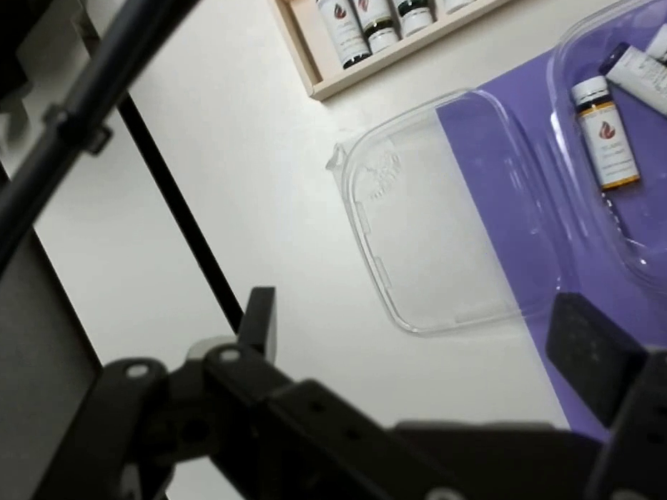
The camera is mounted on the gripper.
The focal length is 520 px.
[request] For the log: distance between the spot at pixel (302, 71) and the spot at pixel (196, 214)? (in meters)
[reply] About 0.163 m apart.
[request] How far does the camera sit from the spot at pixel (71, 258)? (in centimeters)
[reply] Roughly 52.1 cm from the viewpoint.
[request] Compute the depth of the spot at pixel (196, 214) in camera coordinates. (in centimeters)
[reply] 47.9 cm.
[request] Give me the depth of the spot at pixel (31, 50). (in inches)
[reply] The camera is 19.8 in from the spot at pixel (31, 50).
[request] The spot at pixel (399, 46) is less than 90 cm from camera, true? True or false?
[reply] true
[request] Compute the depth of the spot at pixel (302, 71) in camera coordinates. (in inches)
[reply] Close to 16.2 in.
